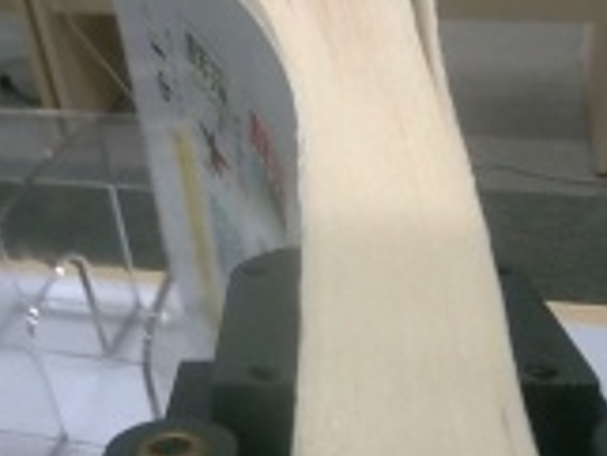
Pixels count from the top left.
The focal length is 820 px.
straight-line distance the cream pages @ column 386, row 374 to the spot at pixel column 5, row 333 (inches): 11
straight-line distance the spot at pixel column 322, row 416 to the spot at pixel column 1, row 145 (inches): 14
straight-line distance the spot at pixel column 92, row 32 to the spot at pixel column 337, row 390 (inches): 74
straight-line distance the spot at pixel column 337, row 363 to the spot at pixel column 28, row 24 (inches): 70
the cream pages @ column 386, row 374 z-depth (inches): 3
